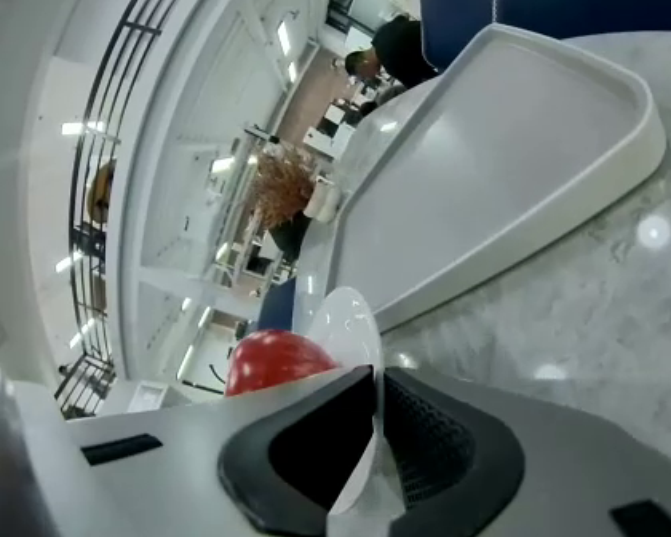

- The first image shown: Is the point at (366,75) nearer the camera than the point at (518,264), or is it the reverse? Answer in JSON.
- {"answer": "point at (518,264)"}
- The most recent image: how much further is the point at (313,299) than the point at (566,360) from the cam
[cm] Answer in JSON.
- {"answer_cm": 48.1}
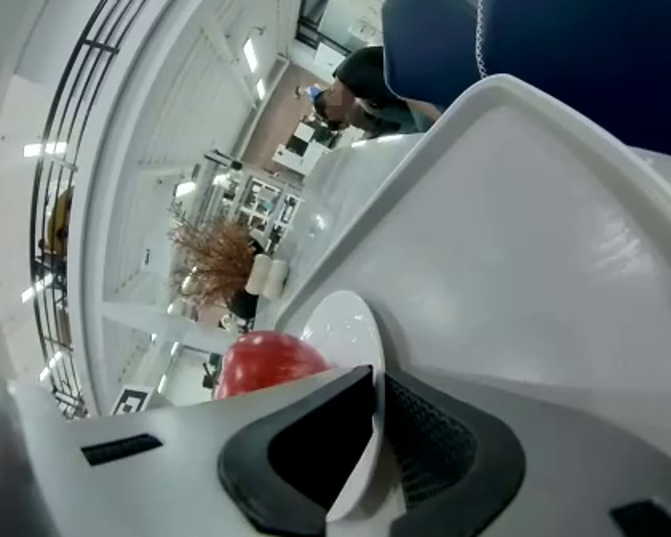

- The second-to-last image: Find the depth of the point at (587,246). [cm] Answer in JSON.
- {"answer_cm": 8.0}
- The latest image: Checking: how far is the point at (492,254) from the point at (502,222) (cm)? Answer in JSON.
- {"answer_cm": 1.5}
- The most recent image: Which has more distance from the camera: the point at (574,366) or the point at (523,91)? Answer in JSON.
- {"answer": "point at (523,91)"}
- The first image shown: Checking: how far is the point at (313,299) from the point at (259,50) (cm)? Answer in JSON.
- {"answer_cm": 486.4}
